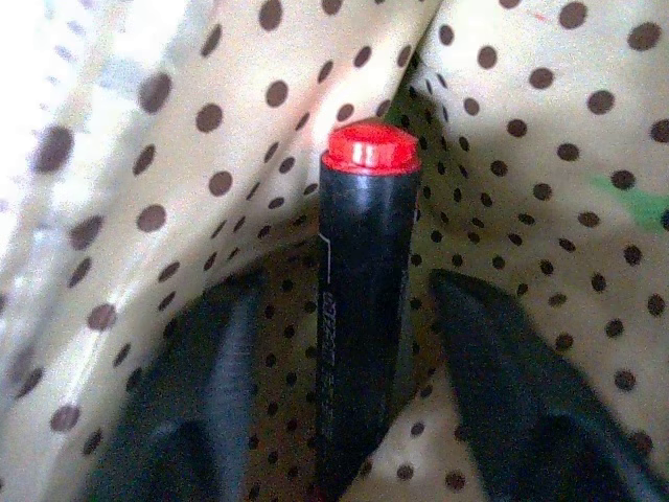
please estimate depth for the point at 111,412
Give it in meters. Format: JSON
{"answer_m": 0.071}
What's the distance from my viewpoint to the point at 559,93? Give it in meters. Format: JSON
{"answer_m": 0.084}
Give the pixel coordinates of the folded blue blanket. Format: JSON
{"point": null}
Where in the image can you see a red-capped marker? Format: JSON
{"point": [361, 303]}
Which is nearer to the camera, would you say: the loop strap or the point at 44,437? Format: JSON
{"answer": null}
